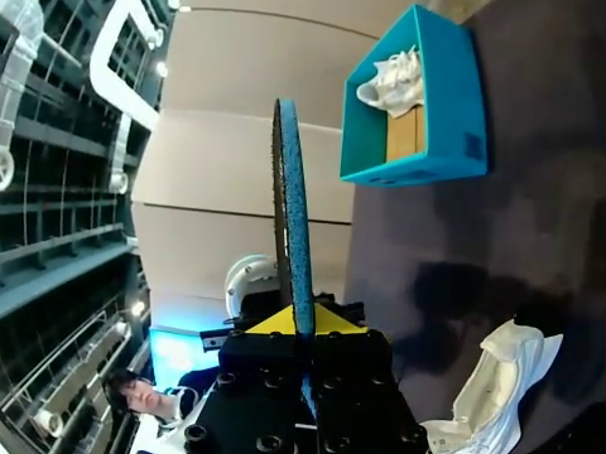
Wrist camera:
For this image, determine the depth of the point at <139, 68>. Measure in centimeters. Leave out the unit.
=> 428.5
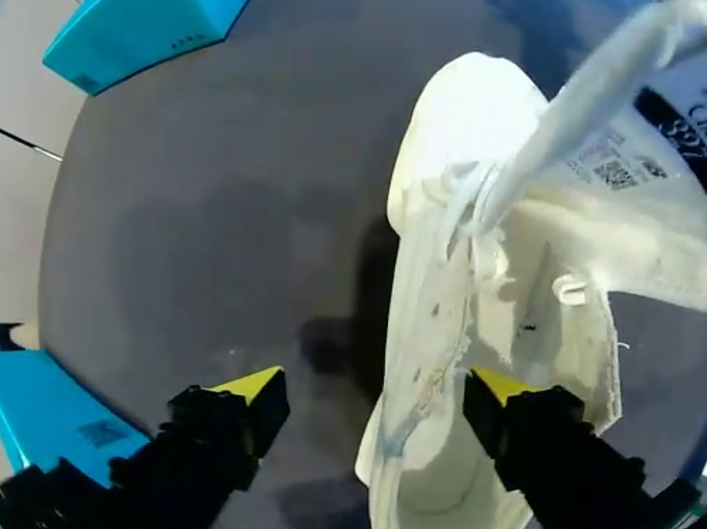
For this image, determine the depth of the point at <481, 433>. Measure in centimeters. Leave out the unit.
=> 8.4
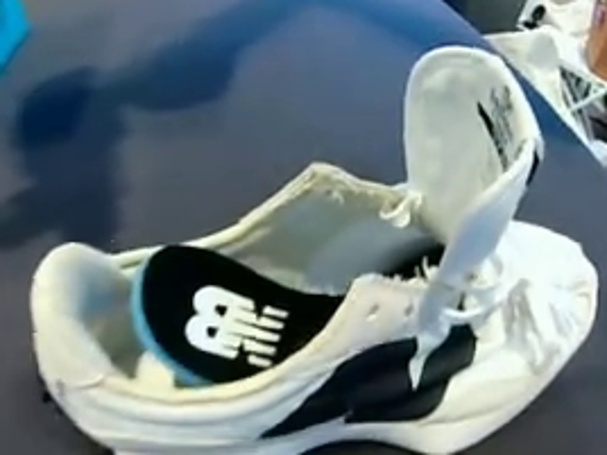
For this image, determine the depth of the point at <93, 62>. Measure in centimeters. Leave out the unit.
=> 50.8
